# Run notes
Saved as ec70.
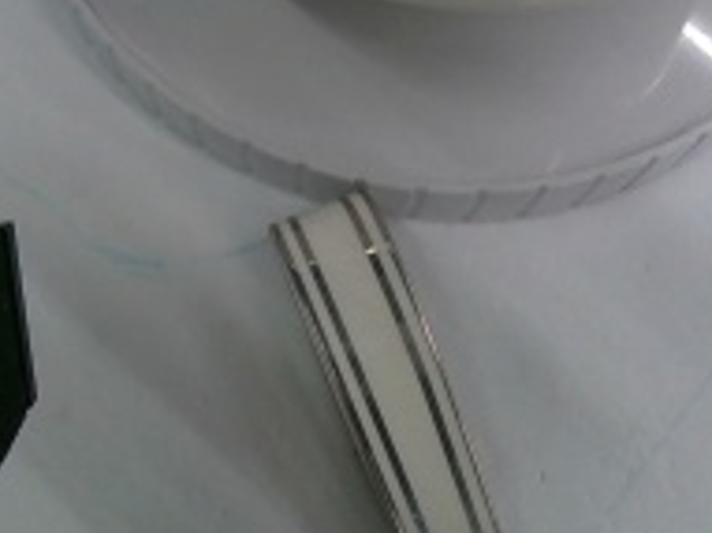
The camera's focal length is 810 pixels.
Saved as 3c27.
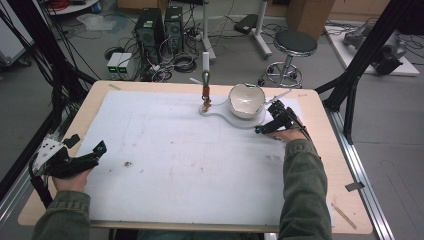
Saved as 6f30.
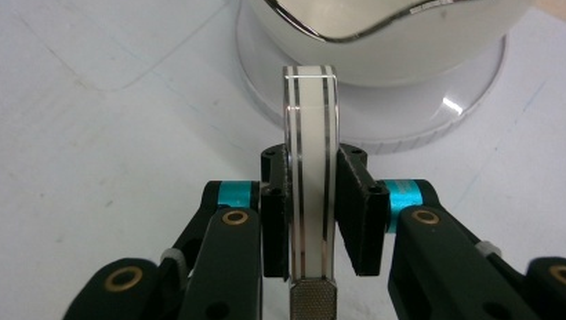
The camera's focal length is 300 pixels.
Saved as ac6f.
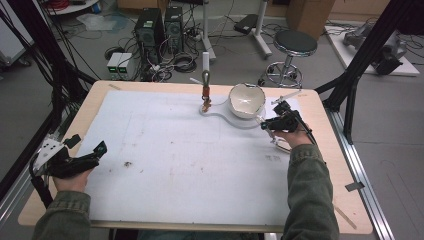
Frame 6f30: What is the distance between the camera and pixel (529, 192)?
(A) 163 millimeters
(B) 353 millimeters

A

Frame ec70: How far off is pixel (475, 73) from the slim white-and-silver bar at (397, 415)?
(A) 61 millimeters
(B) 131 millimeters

A

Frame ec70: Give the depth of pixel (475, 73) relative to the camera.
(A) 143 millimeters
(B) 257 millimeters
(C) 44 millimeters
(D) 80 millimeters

A

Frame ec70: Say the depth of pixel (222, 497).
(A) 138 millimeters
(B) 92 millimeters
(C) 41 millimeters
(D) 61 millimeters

A

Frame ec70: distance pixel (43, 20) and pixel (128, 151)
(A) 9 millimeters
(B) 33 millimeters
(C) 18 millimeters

B

